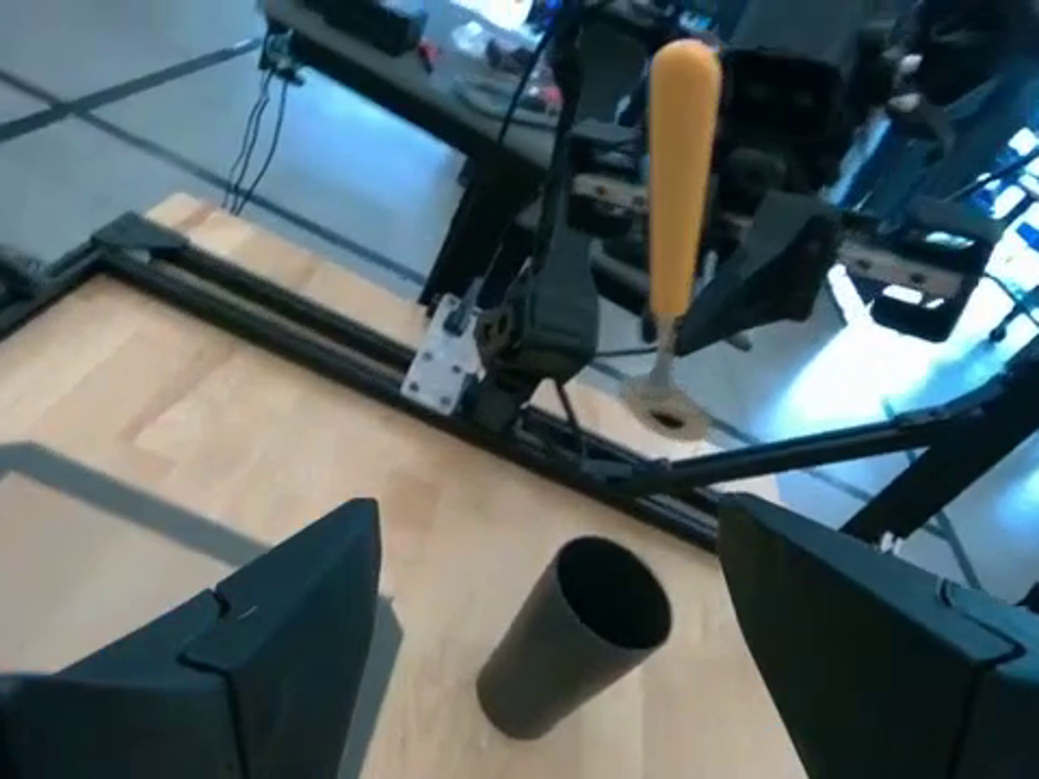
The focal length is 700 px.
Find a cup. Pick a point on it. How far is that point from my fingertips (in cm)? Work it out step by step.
Where the fingertips would meet: pixel (547, 519), depth ≈ 11.0 cm
Cup: pixel (572, 628), depth ≈ 37.4 cm
Forward = object depth - fingertip depth = 37.4 - 11.0 = 26.4 cm
Right of the fingertips ≈ 3.8 cm
Down from the fingertips ≈ 10.5 cm
Distance = √(forward² + right² + down²) = √(26.4² + 3.8² + 10.5²) = 28.7 cm
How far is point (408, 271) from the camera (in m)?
2.527
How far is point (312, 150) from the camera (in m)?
2.936
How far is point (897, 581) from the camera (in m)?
0.074
